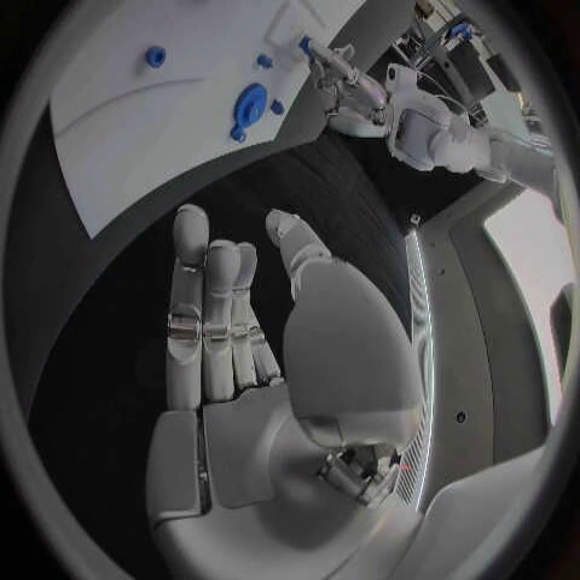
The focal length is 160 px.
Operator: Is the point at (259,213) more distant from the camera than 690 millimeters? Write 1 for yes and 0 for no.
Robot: 1
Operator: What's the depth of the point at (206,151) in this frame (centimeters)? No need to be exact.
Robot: 19 centimeters
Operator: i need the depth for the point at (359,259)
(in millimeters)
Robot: 1272 millimeters
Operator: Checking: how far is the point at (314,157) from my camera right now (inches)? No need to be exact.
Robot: 56 inches
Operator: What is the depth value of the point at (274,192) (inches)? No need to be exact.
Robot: 39 inches
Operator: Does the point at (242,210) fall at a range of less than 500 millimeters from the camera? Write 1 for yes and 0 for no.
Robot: 0
